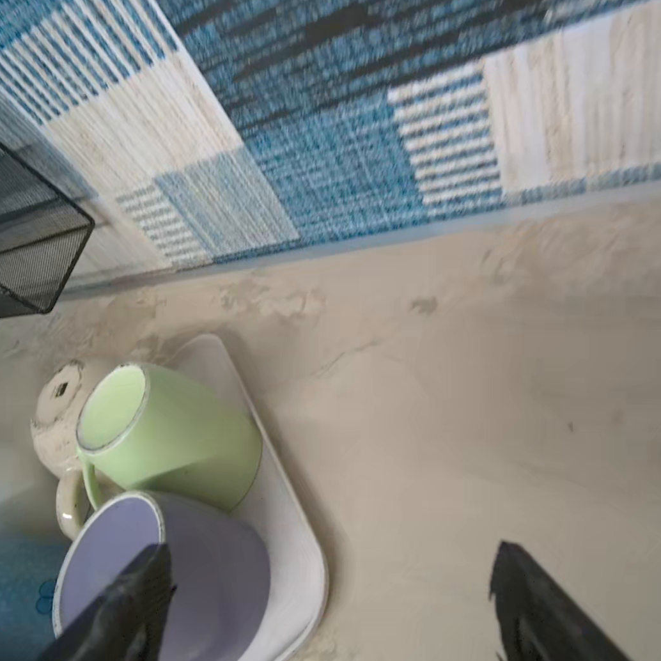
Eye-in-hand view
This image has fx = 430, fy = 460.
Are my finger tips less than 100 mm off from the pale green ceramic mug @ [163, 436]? no
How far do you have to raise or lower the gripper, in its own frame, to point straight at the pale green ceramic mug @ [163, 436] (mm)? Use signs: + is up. -84
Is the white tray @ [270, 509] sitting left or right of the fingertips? left
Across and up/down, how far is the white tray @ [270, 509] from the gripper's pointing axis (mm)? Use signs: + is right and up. (-47, -155)
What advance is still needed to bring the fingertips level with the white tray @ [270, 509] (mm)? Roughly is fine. 157
